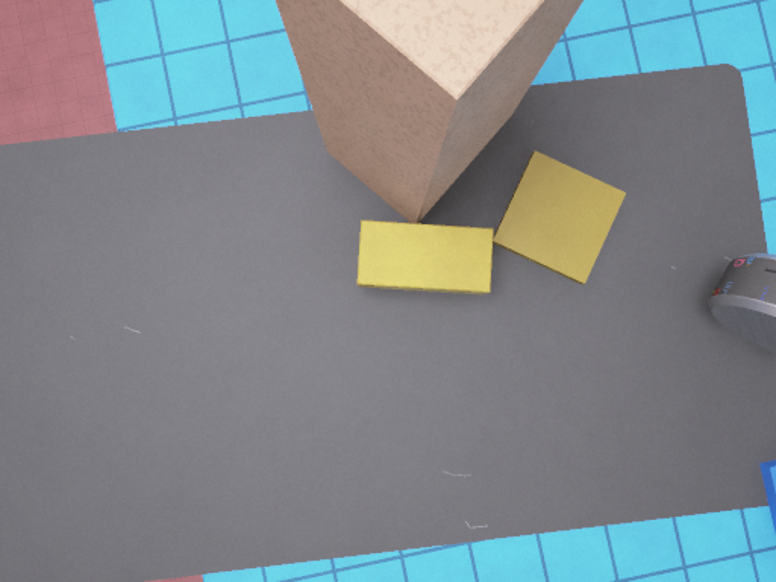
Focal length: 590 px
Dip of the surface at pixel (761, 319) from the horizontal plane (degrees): 89
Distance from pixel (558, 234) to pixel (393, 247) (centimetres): 11.2
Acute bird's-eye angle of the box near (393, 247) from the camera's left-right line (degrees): 4
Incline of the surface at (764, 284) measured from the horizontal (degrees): 57
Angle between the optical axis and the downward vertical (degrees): 3
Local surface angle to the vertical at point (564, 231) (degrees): 90
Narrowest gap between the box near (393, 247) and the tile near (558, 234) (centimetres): 0.5
